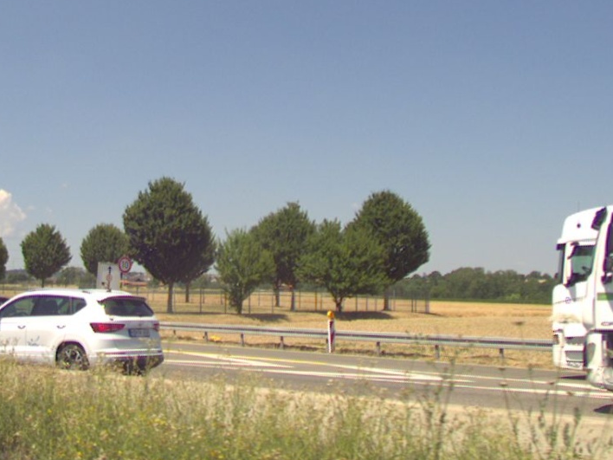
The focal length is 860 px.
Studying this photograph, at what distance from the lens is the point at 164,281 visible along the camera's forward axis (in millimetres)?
67038

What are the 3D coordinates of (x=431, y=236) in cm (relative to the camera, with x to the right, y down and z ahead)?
(1106, 59, 8446)

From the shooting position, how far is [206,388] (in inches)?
571

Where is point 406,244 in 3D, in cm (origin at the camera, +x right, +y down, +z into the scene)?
(873, 137, 8308)

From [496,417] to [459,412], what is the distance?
1.98 ft

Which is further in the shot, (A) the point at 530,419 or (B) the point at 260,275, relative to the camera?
(B) the point at 260,275

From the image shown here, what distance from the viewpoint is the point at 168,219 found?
6520 centimetres

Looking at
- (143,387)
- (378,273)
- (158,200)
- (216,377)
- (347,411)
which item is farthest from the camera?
(378,273)

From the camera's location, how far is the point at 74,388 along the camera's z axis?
535 inches

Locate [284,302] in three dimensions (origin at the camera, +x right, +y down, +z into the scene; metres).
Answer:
(-1.94, 5.96, 74.02)

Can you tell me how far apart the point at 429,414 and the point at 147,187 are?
57.3m

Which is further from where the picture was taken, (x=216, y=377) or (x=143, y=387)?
(x=216, y=377)

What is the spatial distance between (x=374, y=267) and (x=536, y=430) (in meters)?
64.3

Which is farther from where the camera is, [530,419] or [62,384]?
[62,384]

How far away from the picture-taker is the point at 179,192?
67068 mm

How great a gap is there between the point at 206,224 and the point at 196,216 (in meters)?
1.03

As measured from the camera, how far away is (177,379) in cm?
1464

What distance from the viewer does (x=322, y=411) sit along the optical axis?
39.1ft

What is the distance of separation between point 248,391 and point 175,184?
5516 cm

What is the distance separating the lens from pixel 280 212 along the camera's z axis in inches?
3047

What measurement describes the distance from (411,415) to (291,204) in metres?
67.2

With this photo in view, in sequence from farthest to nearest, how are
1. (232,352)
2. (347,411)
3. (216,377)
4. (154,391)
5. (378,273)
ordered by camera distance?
(378,273)
(216,377)
(154,391)
(347,411)
(232,352)

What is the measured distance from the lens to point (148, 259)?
65.9m
